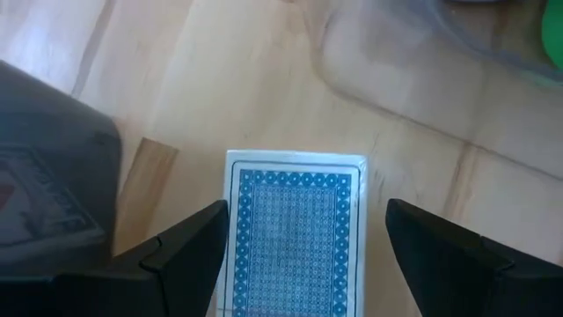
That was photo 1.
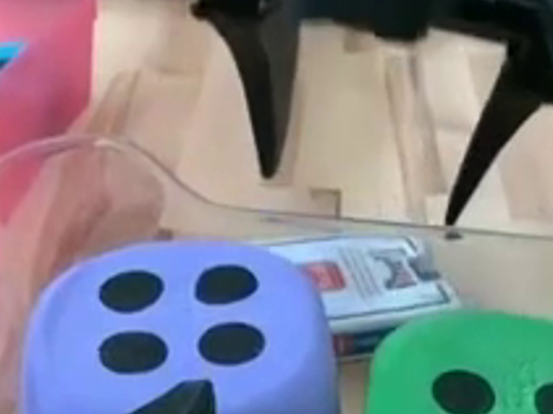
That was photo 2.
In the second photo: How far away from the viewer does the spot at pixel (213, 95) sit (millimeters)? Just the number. 552
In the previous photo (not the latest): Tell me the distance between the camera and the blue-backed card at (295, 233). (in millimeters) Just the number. 121
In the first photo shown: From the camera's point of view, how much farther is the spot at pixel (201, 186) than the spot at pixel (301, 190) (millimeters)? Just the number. 21
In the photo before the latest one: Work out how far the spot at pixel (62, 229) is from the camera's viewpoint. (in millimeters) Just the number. 117
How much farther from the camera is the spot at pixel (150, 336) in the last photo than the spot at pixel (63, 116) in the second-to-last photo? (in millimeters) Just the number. 117
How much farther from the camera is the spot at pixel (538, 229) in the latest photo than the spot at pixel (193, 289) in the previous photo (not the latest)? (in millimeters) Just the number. 355
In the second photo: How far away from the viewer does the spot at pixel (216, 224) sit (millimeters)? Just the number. 430
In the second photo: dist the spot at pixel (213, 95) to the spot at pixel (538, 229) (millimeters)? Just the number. 228
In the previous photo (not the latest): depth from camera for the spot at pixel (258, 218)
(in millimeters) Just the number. 121
